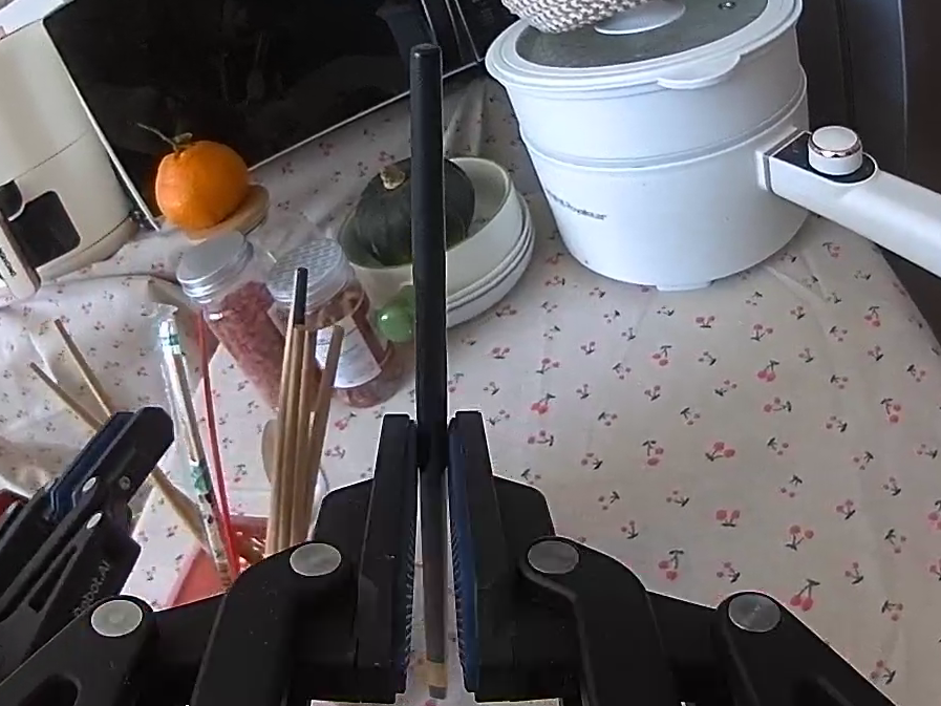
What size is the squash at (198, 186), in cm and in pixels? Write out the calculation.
Actual size ≈ 7.7 cm
Endpoints: (185, 230), (213, 142)
Size in pixels = √((213 − 185)² + (230 − 142)²) = 92 px
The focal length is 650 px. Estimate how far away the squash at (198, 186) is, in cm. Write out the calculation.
Distance from the camera = focal length × actual size / size in pixels = 650 × 7.7 / 92 = 54.4 cm
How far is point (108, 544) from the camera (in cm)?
15.8
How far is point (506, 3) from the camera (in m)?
0.45
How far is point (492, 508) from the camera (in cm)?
9.0
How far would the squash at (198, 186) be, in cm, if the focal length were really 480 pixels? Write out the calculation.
Distance from the camera = focal length × actual size / size in pixels = 480 × 7.7 / 92 = 40.2 cm
